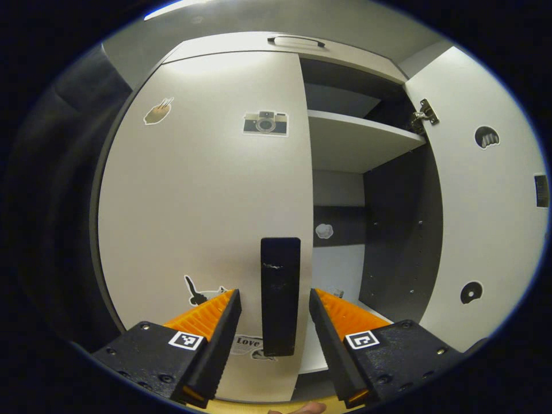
1. What's the distance between the spot at 412,311 and the handle near 280,296 in cm? Digits only.
32.5
2. Distance from camera: which is greater, the handle near 280,296 or the sticker near 248,344?
sticker
3. is the camera less than 9 centimetres away from the spot at 280,200
Return a boolean.
False
4. Next, the distance between the spot at 280,200 and the sticker near 248,344. Answer in cm. Digits only.
18.1
5. What's the depth of the spot at 278,192 in this frame in cm? Digits only.
16.4
6. Depth reading at the spot at 179,208 in cm? Digits only.
15.5
7. How far is the spot at 307,226 from where the picture was taken in cm? Digits only.
16.3
